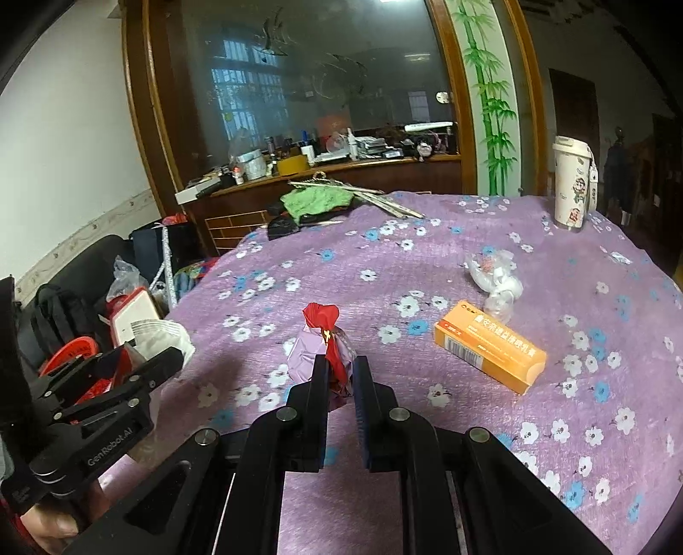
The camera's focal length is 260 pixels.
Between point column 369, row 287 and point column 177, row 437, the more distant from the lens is point column 369, row 287.
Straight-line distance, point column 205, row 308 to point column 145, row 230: 36 in.
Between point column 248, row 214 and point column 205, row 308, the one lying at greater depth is point column 248, row 214.
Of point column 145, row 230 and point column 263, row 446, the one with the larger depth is point column 145, row 230.
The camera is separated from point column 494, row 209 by 18 in.
